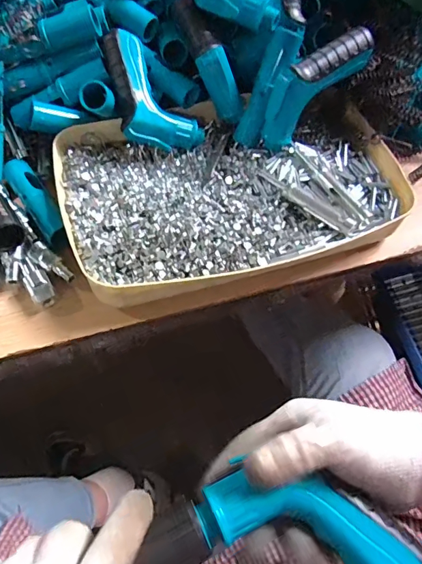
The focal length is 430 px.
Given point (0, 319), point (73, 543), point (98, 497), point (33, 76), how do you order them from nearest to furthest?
point (73, 543) < point (0, 319) < point (33, 76) < point (98, 497)

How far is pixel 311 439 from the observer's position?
0.851 feet

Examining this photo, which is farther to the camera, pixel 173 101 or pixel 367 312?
pixel 367 312

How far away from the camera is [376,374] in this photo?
53.5 cm

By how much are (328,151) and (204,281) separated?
0.222 meters

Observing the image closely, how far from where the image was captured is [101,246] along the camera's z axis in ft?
1.232

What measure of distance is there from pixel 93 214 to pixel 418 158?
0.382 metres

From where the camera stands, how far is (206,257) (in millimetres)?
381

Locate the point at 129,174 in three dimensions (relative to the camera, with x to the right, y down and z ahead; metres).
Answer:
(-0.086, -0.114, 0.447)

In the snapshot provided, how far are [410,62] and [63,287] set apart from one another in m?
0.437

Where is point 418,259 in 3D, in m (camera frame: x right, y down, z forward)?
(0.221, -0.025, 0.464)

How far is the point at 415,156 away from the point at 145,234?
0.343 m

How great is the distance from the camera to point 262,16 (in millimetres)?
416

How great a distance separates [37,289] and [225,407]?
479 mm

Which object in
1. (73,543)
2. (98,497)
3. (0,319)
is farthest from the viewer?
(98,497)

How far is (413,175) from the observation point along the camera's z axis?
508 mm

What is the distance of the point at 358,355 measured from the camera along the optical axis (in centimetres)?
54.8

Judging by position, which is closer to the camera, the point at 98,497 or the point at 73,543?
the point at 73,543

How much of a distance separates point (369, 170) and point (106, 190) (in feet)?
0.905

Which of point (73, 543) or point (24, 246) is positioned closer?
point (73, 543)

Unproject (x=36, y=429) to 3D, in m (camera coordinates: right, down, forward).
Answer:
(-0.321, 0.267, 0.799)

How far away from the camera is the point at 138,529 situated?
24.6 cm

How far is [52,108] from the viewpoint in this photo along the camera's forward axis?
0.456 metres
